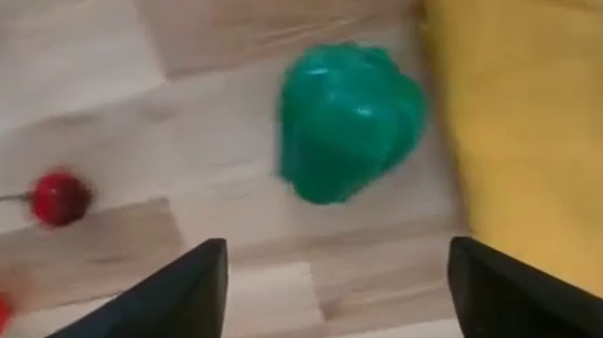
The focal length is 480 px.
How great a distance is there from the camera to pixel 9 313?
22.8 cm

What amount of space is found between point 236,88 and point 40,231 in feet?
0.379

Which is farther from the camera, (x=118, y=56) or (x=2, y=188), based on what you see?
(x=2, y=188)

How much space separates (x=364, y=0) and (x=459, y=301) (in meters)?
0.109

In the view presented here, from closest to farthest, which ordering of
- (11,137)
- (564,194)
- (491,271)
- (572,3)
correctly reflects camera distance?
(491,271) → (572,3) → (564,194) → (11,137)

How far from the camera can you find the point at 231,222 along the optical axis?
203mm

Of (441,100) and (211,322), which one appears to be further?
(441,100)

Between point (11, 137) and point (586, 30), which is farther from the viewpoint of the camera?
point (11, 137)

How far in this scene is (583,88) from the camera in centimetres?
16.0

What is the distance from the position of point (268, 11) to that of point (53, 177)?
11.1 centimetres

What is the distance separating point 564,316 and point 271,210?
14.1 cm

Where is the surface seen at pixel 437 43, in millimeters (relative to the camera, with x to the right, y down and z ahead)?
(44, -40, 154)

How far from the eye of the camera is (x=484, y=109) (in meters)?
0.163

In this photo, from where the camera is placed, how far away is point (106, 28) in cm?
17.8

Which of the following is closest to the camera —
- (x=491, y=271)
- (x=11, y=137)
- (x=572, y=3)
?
(x=491, y=271)

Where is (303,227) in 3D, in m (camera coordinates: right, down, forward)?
(0.001, 0.024, 0.201)

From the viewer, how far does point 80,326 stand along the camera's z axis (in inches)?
2.59

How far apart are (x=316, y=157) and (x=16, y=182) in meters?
0.141

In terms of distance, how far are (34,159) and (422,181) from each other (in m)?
0.162

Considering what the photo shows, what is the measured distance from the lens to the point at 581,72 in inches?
6.24

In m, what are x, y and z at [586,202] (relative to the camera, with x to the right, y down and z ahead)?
(0.105, 0.012, 0.176)

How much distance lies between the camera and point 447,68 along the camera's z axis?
157 millimetres

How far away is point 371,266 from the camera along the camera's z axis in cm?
20.5
